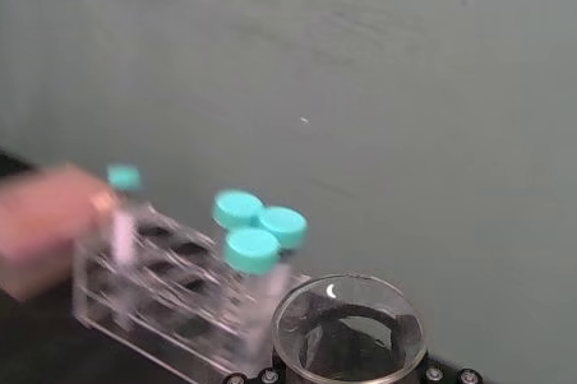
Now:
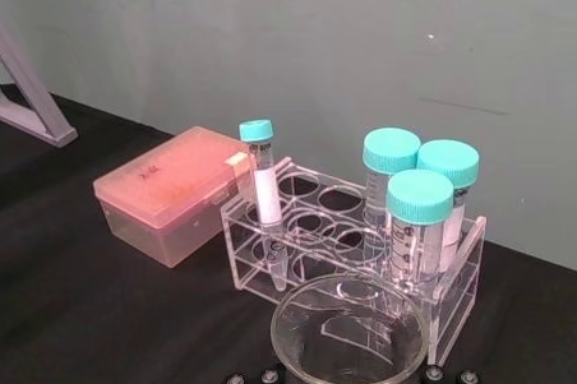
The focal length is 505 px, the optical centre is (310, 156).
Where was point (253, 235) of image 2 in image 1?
[105, 272]
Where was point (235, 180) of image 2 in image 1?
[96, 220]
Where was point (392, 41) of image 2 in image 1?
[269, 117]
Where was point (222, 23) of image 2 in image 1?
[114, 71]
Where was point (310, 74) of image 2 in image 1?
[191, 134]
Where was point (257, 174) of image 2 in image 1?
[117, 216]
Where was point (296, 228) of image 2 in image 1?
[146, 270]
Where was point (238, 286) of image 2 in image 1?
[80, 318]
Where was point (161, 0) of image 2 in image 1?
[55, 37]
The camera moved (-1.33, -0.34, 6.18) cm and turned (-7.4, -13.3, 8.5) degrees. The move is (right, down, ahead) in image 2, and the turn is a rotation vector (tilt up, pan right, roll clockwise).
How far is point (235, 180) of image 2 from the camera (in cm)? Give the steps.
In image 1: (96, 220)
Lens distortion: small
Corrected for the turn = (96, 220) rotated by (7.4, 13.3, -8.5) degrees = (231, 173)
Parallax in y = 173 - 180 = -7 px, too small to triangulate
Estimated depth: about 42.1 cm
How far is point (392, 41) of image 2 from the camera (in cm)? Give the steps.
In image 1: (269, 117)
Lens distortion: small
Corrected for the turn = (269, 117) rotated by (7.4, 13.3, -8.5) degrees = (376, 48)
Parallax in x = 376 - 392 = -16 px
Pixels from centre = 376 - 310 = 66 px
Depth = (focal length * move right - pixels from centre * move ahead) / parallax = (505 * (-1.33) - 66 * 6.18) / (-16) = (-671.65 - 407.88) / (-16) = -1079.53 / (-16) = 67.5 cm
